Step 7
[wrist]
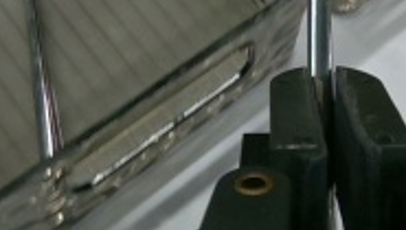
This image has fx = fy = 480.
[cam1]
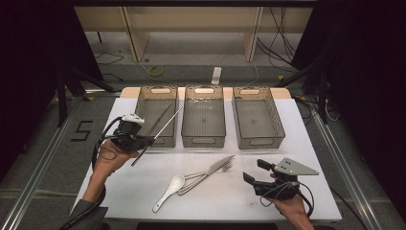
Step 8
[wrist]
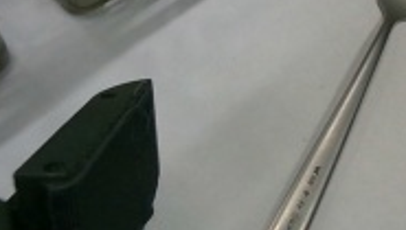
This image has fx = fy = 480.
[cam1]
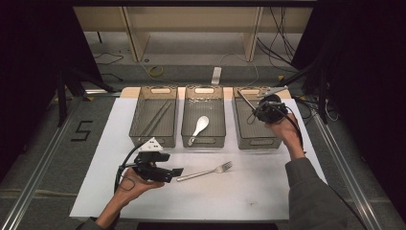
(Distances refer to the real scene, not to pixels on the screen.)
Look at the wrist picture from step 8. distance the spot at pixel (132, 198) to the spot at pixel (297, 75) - 134 millimetres.
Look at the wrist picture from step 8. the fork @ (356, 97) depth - 204 millimetres.
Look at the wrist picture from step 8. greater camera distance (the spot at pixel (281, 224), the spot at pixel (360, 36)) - The spot at pixel (360, 36).
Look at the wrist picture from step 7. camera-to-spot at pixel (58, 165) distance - 154 millimetres.
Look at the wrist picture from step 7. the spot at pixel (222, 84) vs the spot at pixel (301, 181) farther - The spot at pixel (222, 84).
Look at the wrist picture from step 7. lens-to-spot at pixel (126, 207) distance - 221 millimetres.
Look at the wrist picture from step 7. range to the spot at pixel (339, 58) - 236 millimetres.
